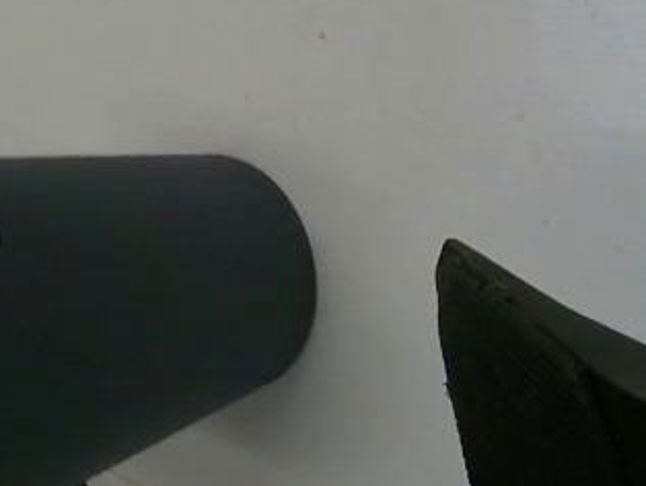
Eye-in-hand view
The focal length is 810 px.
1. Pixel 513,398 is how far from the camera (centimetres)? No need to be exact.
It's 11 cm away.
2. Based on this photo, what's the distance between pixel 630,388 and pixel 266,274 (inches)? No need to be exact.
They're about 15 in apart.
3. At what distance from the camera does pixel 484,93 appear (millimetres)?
414 mm or so.
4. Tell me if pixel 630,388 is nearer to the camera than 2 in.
No.
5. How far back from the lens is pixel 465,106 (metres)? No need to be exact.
0.42 m, roughly.
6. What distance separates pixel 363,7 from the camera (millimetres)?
I'd estimate 448 mm.
